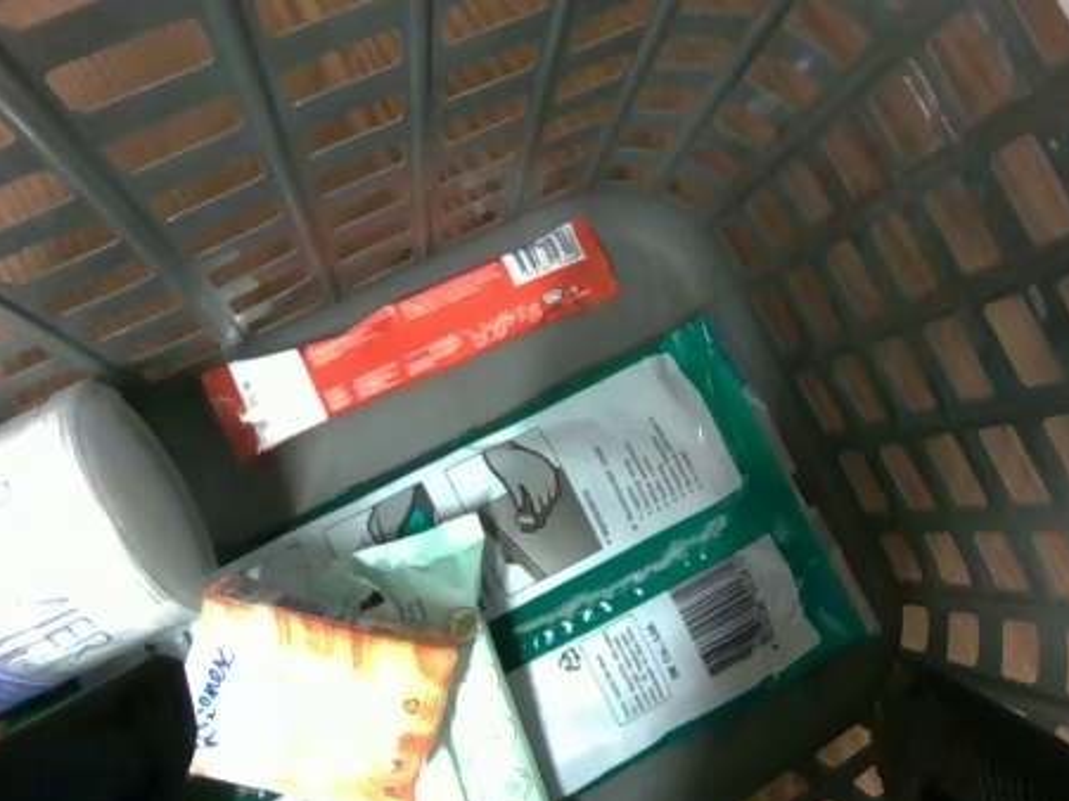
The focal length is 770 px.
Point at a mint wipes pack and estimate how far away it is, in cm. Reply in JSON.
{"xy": [669, 593], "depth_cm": 28.5}
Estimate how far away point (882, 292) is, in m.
0.24
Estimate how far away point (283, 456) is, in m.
0.28
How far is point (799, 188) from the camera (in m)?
0.25
